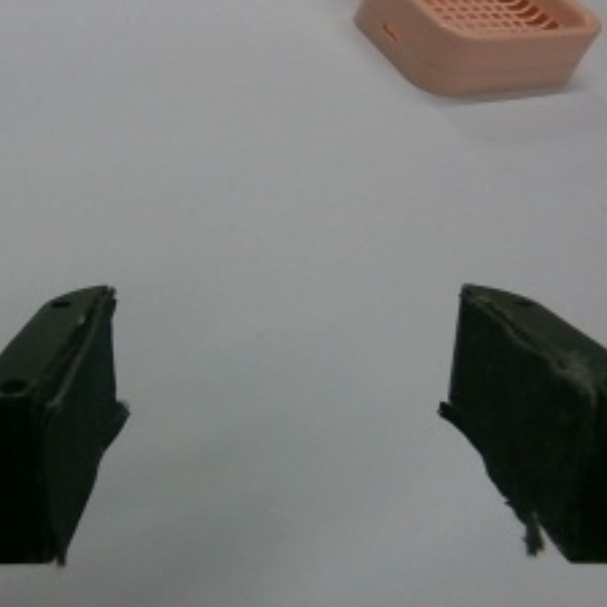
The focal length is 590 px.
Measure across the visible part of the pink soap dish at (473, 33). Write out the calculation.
True size ≈ 13.7 cm
Edge pixels: (360, 28), (600, 28)
Size in the image = 600 - 360 = 240 px
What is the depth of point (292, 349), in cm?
21.0
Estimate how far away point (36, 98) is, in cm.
26.7
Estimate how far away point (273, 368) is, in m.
0.203
